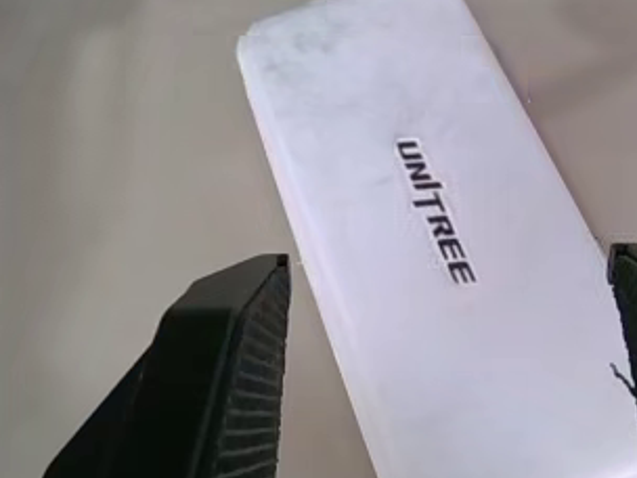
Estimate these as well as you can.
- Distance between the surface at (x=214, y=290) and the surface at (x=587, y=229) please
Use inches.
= 8.4
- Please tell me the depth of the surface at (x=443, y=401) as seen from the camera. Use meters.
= 0.253
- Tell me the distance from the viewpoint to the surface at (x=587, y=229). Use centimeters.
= 27.3
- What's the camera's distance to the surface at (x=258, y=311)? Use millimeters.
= 83
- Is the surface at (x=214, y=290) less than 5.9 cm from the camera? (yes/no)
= No.
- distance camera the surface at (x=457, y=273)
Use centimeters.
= 27.3
